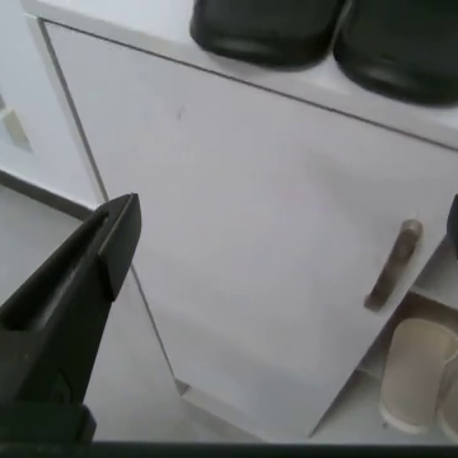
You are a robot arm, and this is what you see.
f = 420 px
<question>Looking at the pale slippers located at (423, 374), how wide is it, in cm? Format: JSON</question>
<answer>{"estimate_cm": 7.2}</answer>
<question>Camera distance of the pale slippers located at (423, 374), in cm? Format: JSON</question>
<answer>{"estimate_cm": 53.9}</answer>
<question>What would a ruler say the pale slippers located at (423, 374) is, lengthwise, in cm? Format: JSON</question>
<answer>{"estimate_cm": 15.2}</answer>
